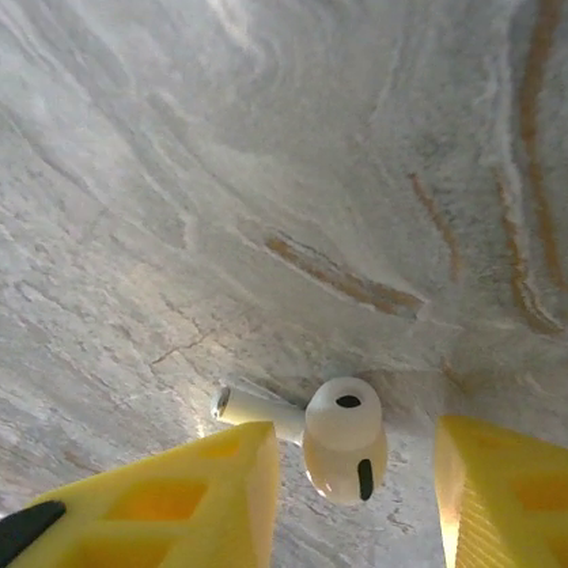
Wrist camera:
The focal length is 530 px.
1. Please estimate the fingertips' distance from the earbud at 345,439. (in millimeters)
about 3 millimeters
